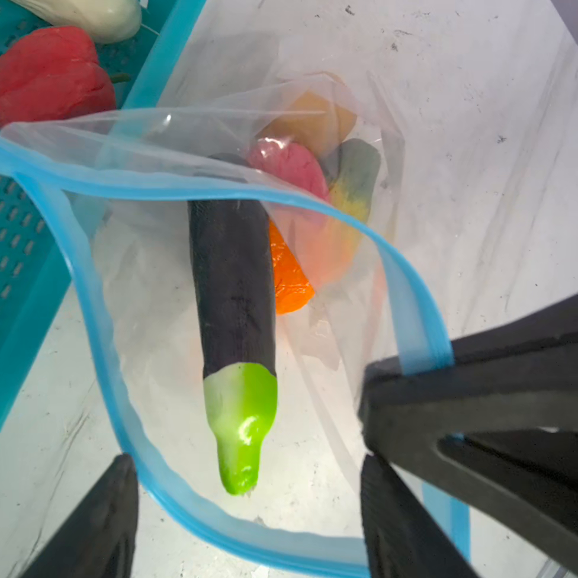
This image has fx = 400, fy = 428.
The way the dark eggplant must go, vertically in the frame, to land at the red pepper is up.
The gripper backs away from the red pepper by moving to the right.
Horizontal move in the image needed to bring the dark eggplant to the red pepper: left.
